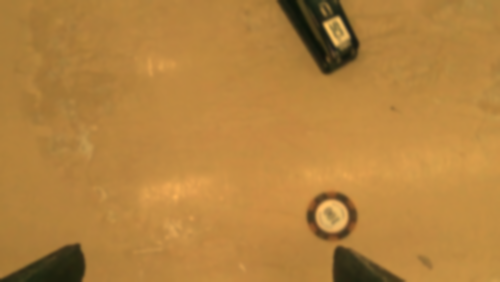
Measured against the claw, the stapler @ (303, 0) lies right.
